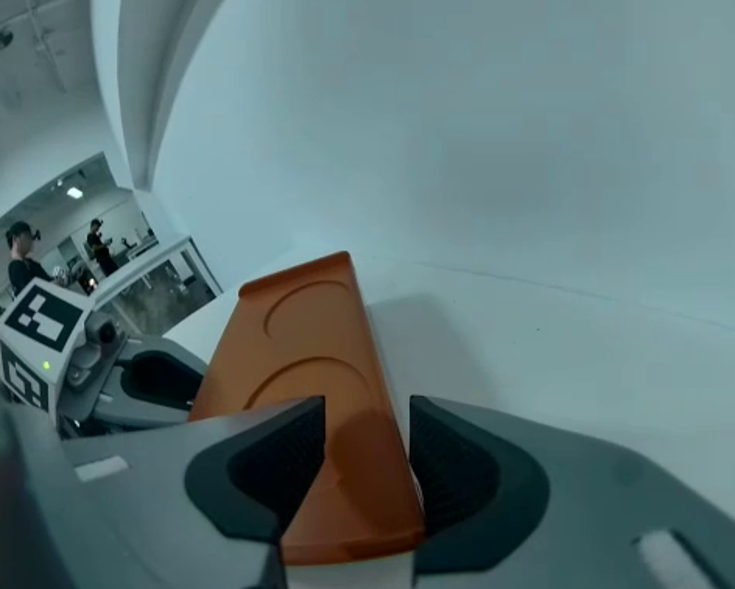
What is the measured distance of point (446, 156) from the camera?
26.1cm

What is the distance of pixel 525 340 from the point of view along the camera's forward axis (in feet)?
0.750

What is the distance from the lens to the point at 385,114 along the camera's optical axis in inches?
10.61

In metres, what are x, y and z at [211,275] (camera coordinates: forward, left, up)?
(1.719, 1.279, 0.150)

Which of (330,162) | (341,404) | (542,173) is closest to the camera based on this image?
(341,404)

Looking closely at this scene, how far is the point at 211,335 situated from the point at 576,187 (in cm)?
57.4

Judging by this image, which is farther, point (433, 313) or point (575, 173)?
point (433, 313)

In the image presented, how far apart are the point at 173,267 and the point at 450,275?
11.152 feet

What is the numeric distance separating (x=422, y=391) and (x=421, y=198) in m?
0.259

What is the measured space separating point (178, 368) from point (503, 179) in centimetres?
39.7

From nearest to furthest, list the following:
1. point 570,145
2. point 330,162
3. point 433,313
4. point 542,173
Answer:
point 570,145
point 542,173
point 433,313
point 330,162

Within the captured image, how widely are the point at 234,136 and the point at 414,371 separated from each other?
0.685 m

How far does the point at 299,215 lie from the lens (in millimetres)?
528

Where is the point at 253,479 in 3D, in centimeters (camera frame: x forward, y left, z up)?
(5.4, 3.3, -5.3)

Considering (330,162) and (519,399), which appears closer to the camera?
(519,399)

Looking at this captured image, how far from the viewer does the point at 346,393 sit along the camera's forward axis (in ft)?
0.392

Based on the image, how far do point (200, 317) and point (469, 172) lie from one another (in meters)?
0.564

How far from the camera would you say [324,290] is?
18.4 centimetres

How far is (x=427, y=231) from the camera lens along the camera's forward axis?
0.349 m

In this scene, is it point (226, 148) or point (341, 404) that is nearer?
point (341, 404)

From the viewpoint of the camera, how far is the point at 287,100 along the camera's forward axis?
33.8cm

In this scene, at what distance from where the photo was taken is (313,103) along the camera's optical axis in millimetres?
316

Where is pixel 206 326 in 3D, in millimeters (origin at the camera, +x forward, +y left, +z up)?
(409, 315, -65)
